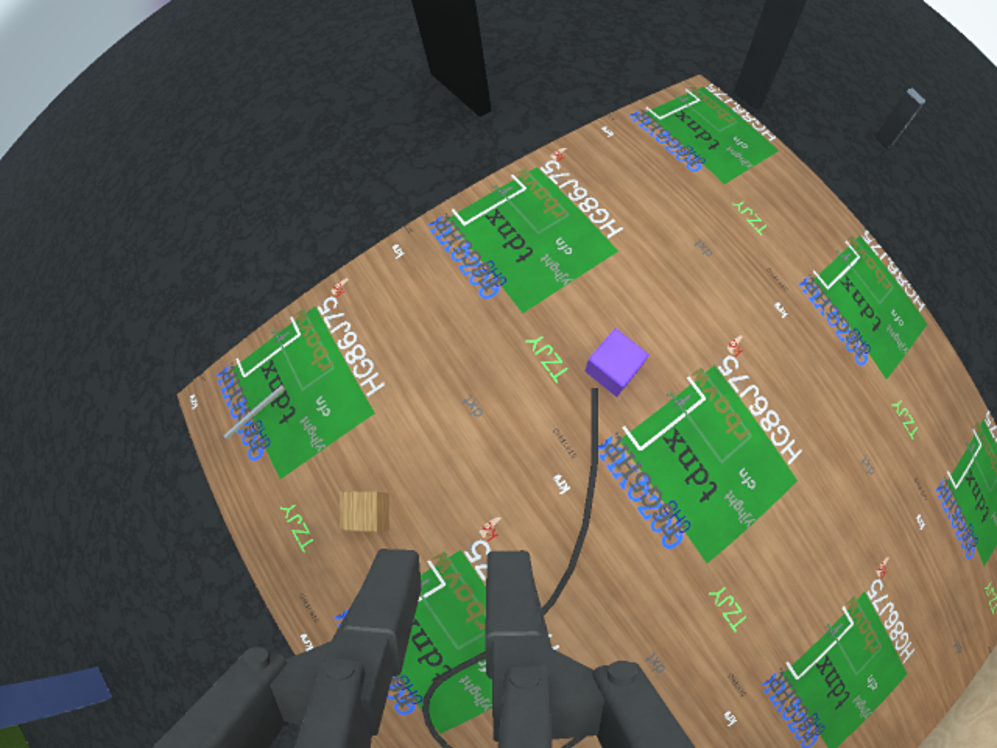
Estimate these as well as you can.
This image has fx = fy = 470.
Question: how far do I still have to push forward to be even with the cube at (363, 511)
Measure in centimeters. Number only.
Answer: 24.4

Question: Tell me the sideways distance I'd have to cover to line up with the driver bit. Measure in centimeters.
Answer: left 22.8

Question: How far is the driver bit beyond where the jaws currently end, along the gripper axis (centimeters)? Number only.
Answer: 31.8

